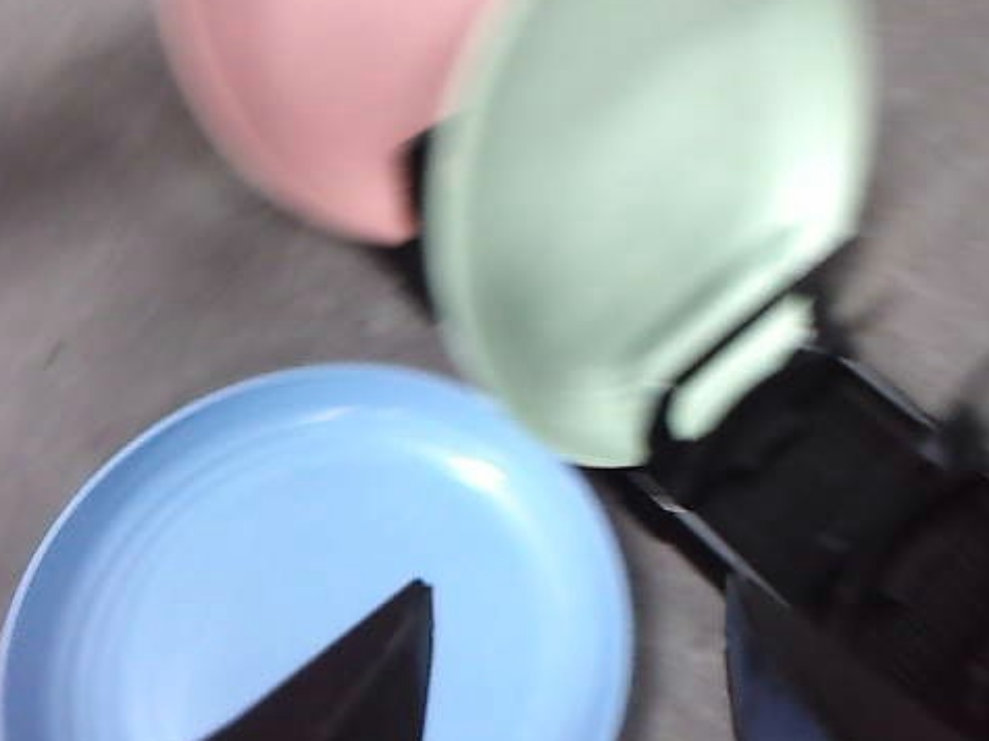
Considering the green plate at (650,159) and the pink plate at (317,7), the object closer to the gripper's fingertips is the green plate.
To line up with the blue plate at (284,502), the gripper should sidestep left.
The blue plate at (284,502) is the target; the vertical direction the pink plate at (317,7) needs to travel in the image is down.
